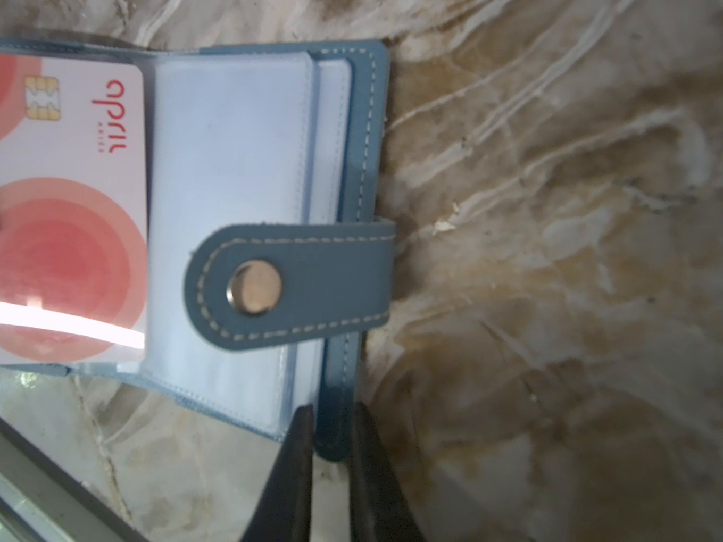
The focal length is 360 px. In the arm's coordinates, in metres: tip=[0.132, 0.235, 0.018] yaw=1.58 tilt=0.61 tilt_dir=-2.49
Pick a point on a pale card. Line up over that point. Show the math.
Pale card: pixel (60, 246)
Where the gripper would land: (328, 425)
Offset right in the picture ≈ -0.082 m
Offset up in the picture ≈ 0.044 m
Picture right, in the arm's axes = (cos(yaw), sin(yaw)) = (cos(1.58), sin(1.58)) = (-0.009, 1.000)
Picture up, in the arm's axes = (-sin(yaw), cos(yaw)) = (-1.000, -0.009)
Move = offset right × picture right + offset up × picture up = -0.082 × (-0.009, 1.000) + 0.044 × (-1.000, -0.009) = (-0.043, -0.082) m
New position = tip + move = (0.132, 0.235) + (-0.043, -0.082) = (0.089, 0.153) m
Distance to move = √((-0.043)² + (-0.082)²) = 0.093 m
Lined up to begin with (within 0.02 m)? 0.093 ≥ 0.02, so no
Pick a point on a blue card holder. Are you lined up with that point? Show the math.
Blue card holder: pixel (260, 135)
Where the gripper would land: (328, 425)
Offset right in the picture ≈ -0.016 m
Offset up in the picture ≈ 0.072 m
Picture right, in the arm's axes = (cos(yaw), sin(yaw)) = (cos(1.58), sin(1.58)) = (-0.009, 1.000)
Picture up, in the arm's axes = (-sin(yaw), cos(yaw)) = (-1.000, -0.009)
Move = offset right × picture right + offset up × picture up = -0.016 × (-0.009, 1.000) + 0.072 × (-1.000, -0.009) = (-0.072, -0.017) m
New position = tip + move = (0.132, 0.235) + (-0.072, -0.017) = (0.060, 0.218) m
Distance to move = √((-0.072)² + (-0.017)²) = 0.074 m
Lined up (within 0.02 m)? 0.074 ≥ 0.02, so no
